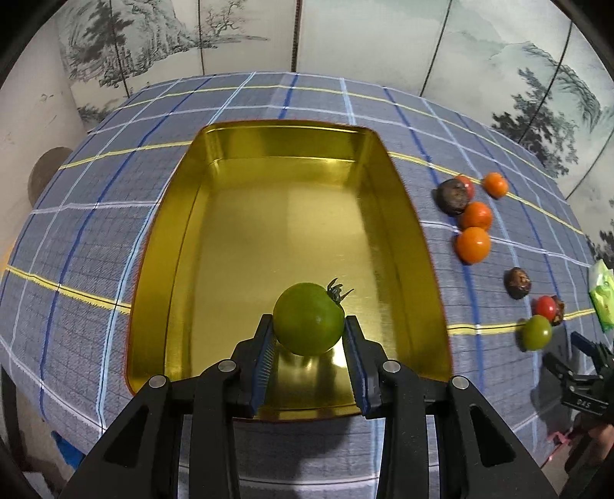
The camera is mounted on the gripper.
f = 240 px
Input: Width of the green tomato at (307, 319) please.
1) 1.3 inches 2) 5.7 inches 3) 2.8 inches
Output: 1
